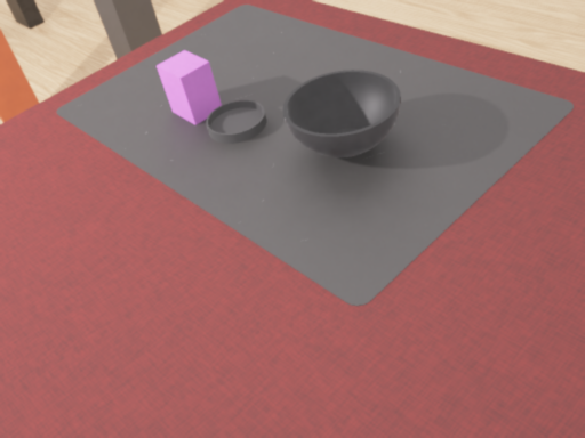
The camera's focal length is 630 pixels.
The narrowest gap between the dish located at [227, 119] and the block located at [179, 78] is 1.3 cm.
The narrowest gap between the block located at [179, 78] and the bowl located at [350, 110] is 13.9 cm.
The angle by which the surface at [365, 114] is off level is 43 deg.
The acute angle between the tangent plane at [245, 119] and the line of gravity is 90 deg.
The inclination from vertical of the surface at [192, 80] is 0 deg.
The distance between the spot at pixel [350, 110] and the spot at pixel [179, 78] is 22.5 cm.
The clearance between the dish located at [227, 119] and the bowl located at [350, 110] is 6.2 cm.
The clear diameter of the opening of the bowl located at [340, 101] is 12.9 cm.
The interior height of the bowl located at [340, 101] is 5.9 cm.
